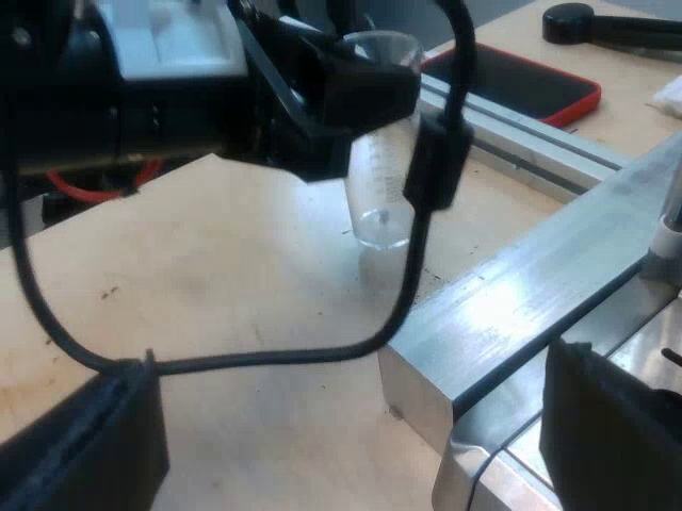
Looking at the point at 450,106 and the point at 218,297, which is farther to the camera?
the point at 218,297

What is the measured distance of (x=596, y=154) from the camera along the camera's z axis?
40.3 centimetres

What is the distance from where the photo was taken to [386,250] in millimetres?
406

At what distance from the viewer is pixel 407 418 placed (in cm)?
30.6

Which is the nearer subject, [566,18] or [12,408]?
[12,408]

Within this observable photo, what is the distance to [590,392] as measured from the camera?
0.093 m

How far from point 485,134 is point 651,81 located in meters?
0.163

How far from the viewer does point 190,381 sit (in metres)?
0.348

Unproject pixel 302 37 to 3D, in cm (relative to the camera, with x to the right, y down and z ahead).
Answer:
(-2.1, -10.0, 28.5)

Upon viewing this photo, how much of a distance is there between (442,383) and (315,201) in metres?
0.222

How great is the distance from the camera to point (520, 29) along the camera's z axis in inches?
23.98

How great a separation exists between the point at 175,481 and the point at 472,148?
0.297 m

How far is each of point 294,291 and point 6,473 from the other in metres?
0.321

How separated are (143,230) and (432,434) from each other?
264 mm

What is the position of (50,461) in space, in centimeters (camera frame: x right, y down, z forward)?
(-3.3, 2.1, 7.2)

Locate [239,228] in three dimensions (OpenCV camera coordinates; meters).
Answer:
(-0.076, -0.026, 0.443)

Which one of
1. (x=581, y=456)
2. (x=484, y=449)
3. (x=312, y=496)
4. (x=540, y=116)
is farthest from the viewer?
(x=540, y=116)

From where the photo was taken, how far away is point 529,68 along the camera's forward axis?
1.722 feet

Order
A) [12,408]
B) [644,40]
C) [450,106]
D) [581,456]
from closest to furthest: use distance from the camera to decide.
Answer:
[581,456] → [450,106] → [12,408] → [644,40]

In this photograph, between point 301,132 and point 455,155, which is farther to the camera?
point 301,132

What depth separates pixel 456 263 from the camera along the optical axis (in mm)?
389

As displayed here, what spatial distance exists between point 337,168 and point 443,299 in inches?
3.29

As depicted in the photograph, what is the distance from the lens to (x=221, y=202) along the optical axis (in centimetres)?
46.9
